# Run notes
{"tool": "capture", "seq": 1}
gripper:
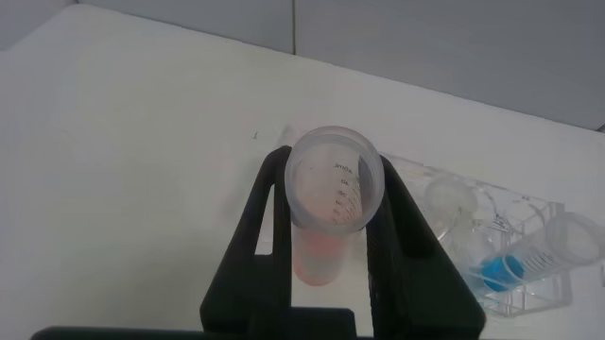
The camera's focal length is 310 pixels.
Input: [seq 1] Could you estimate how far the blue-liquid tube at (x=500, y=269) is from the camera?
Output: Roughly 23.6 cm
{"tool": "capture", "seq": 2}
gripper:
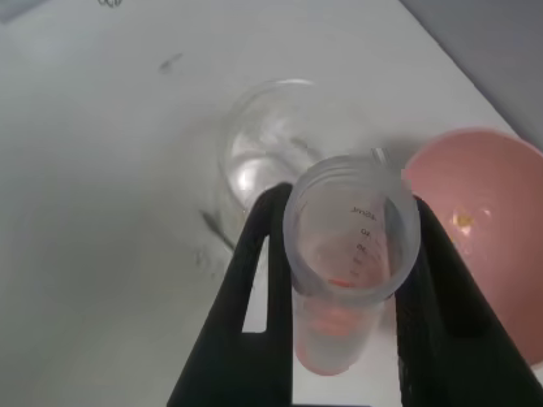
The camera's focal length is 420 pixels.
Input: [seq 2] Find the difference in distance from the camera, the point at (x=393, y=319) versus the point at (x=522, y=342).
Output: Roughly 4.7 cm
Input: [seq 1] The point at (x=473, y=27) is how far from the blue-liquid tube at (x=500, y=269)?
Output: Roughly 25.3 cm
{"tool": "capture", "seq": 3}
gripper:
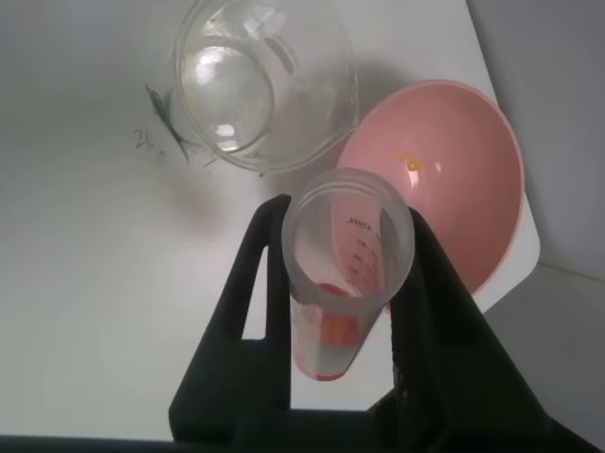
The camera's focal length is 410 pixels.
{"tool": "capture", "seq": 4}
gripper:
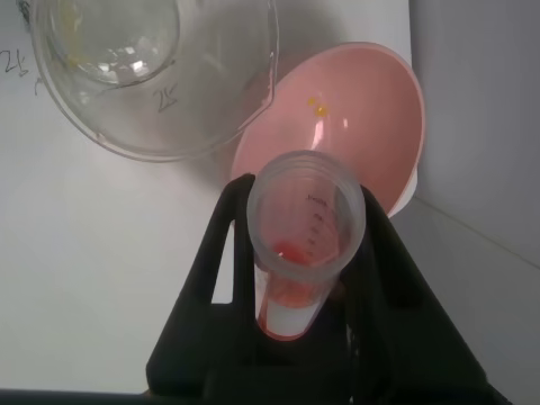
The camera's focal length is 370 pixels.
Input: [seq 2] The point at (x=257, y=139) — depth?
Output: Roughly 31.0 cm
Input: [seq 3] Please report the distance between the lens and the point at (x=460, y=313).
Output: Roughly 8.1 cm
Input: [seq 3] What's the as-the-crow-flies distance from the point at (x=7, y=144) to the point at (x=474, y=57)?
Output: Roughly 33.9 cm
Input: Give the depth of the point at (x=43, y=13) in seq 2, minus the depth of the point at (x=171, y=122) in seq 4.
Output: 6.5 cm
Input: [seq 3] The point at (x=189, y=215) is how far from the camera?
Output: Roughly 27.2 cm
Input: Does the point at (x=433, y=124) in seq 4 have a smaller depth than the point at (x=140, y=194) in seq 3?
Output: No
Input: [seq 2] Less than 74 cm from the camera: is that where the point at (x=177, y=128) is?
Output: Yes
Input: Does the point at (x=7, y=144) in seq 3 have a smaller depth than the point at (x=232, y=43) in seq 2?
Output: Yes
